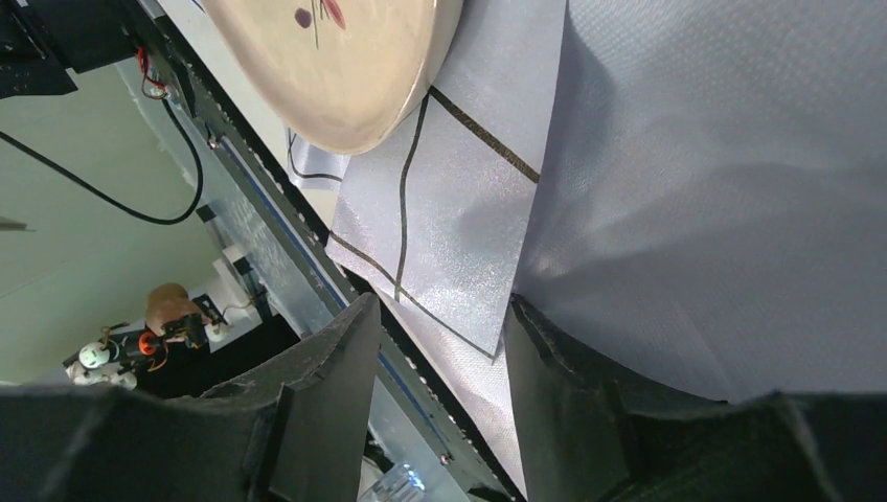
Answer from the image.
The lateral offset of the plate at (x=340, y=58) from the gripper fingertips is 3.3 cm left.
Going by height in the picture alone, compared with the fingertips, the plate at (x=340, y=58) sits higher.
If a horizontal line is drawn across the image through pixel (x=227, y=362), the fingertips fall above it.
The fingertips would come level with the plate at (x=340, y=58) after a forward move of 5.8 cm.
